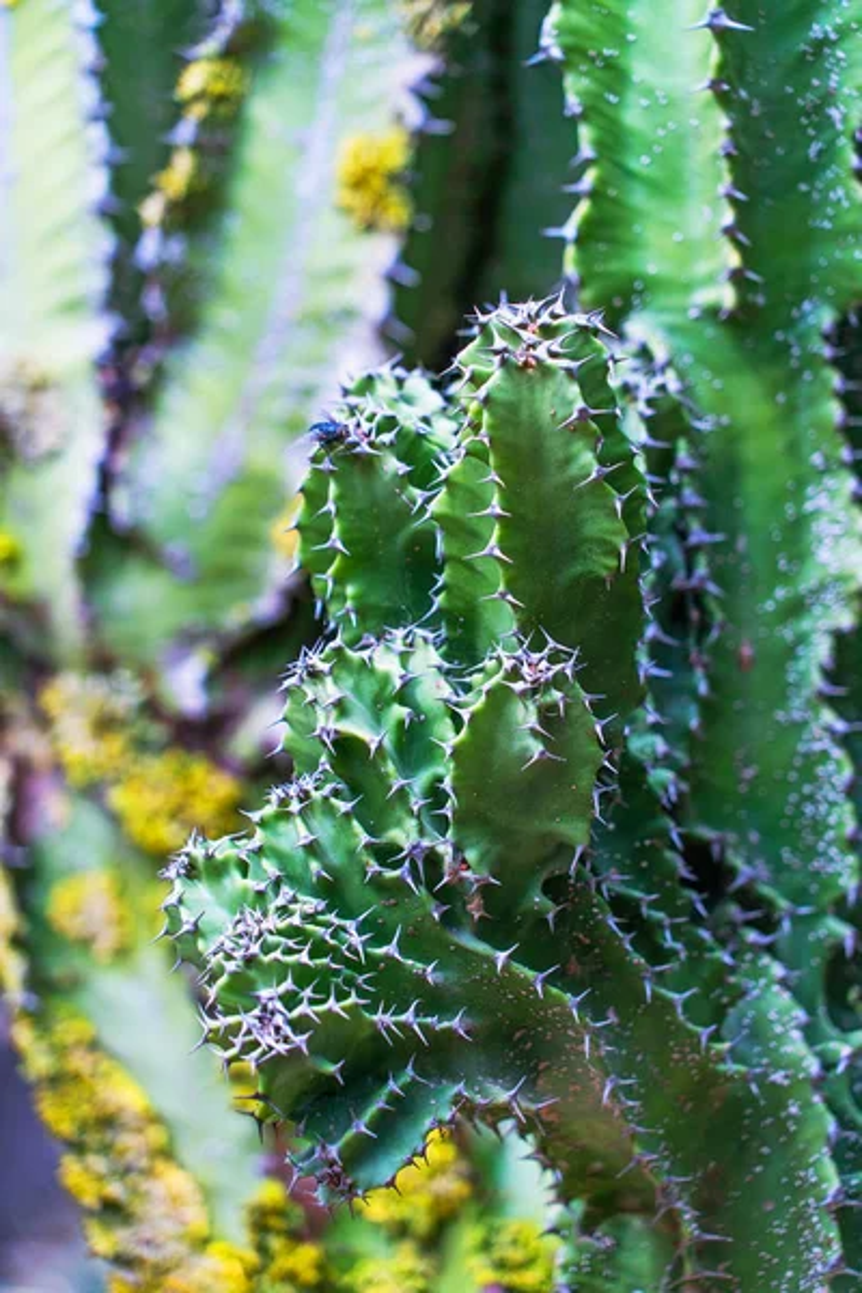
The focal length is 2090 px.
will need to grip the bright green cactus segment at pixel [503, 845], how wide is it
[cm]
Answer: approx. 12.7 cm
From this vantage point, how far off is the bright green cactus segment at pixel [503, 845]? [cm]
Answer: approx. 53.5 cm
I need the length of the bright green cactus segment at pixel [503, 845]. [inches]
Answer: approx. 9.4 in
